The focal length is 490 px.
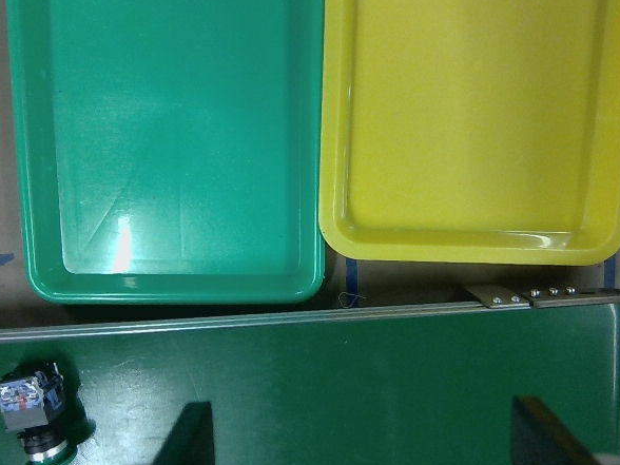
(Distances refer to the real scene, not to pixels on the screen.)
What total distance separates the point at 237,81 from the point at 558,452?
0.372m

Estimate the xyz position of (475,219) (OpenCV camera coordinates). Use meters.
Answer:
(0.148, -0.011, 0.436)

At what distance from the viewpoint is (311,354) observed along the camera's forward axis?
379 mm

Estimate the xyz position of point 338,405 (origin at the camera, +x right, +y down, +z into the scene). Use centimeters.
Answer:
(2.3, 13.6, 38.5)

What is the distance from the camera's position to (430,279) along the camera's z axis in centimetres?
44.6

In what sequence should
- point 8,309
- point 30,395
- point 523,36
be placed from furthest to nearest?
point 8,309, point 523,36, point 30,395

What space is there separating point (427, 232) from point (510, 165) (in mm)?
94

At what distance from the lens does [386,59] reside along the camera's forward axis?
0.414 m

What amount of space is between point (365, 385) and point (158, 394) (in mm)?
161

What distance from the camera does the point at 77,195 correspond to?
1.411 feet

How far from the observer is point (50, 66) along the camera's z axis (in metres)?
0.411

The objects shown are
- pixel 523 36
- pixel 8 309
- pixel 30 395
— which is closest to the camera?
pixel 30 395

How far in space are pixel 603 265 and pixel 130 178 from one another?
434 millimetres

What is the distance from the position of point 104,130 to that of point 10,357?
0.643ft

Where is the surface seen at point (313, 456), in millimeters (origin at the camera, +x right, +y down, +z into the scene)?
(3, 179, 391)

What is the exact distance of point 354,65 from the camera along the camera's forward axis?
0.414 m

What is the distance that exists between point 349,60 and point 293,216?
0.458 ft

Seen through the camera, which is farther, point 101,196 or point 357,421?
point 101,196

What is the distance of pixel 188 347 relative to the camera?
378 millimetres

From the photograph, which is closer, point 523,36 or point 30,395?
point 30,395

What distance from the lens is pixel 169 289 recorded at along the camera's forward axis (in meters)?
0.425

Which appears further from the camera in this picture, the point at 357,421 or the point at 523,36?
the point at 523,36

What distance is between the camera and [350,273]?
1.457ft
